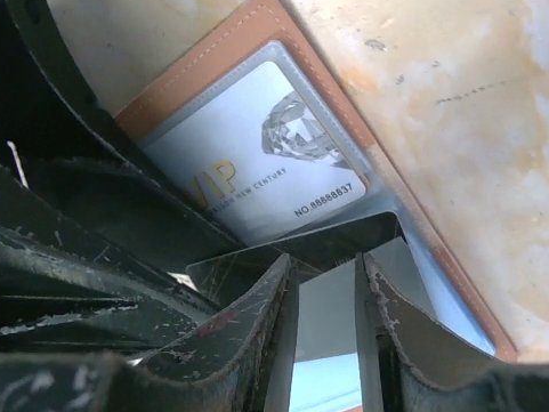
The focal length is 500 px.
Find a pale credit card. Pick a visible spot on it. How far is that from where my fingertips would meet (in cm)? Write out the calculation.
Where the fingertips would meet: pixel (326, 264), depth ≈ 14.9 cm
Pale credit card: pixel (249, 155), depth ≈ 16.6 cm
Forward = object depth − fingertip depth = 16.6 − 14.9 = 1.7 cm
Right of the fingertips ≈ -2.6 cm
Down from the fingertips ≈ -3.4 cm
Straight-line distance = √(forward² + right² + down²) = √(1.7² + (-2.6)² + (-3.4)²) = 4.6 cm
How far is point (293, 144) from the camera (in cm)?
16.0
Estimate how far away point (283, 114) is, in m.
0.159
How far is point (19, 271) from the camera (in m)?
0.134
